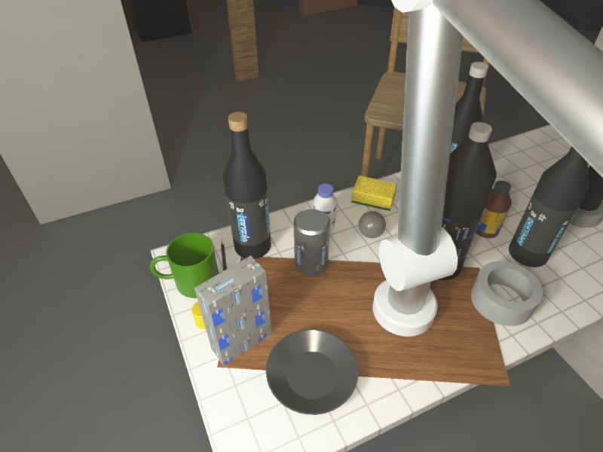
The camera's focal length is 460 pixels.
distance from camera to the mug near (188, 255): 886mm.
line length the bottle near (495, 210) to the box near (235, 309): 549mm.
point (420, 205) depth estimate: 637mm.
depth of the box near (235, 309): 684mm.
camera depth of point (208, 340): 792mm.
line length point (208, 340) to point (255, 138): 1825mm.
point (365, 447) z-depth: 1358mm.
